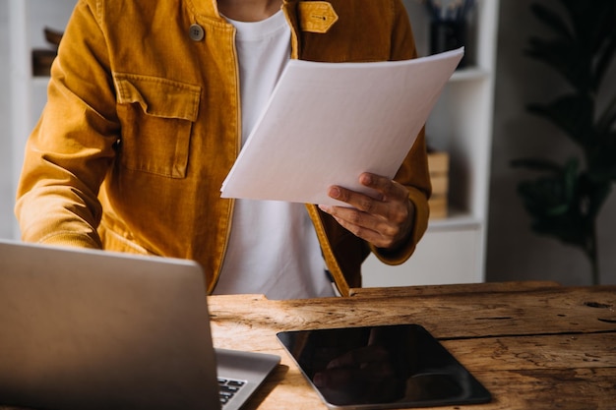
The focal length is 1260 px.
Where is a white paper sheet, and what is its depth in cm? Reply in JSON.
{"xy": [337, 127], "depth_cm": 157.2}
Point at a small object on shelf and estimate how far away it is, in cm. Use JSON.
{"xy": [438, 184], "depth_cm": 275.4}
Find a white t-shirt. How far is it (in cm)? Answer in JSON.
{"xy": [270, 223], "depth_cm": 192.3}
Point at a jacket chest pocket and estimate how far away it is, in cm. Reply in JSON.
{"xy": [155, 123], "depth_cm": 186.0}
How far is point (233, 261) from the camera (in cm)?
192.2
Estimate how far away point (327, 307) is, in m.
1.645
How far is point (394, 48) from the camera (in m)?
1.991
